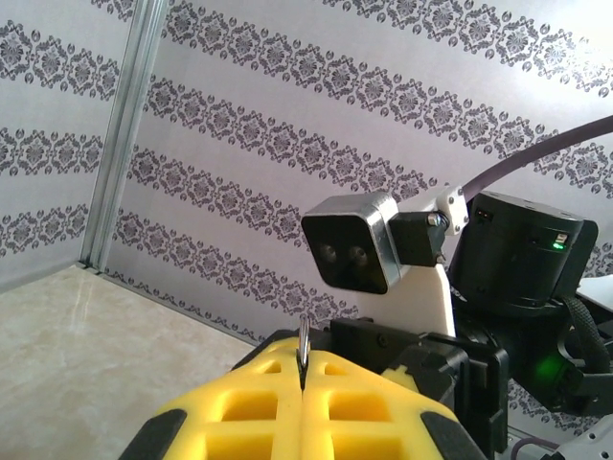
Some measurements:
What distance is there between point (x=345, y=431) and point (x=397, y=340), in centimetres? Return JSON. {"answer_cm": 11.3}
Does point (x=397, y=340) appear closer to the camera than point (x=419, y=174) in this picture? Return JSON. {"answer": true}
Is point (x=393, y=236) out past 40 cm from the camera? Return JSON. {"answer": false}
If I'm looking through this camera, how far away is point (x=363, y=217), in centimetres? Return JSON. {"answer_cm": 15.5}
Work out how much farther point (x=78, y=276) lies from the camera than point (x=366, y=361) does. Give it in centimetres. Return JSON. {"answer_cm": 48.7}
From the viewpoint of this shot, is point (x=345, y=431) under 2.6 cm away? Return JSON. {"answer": false}
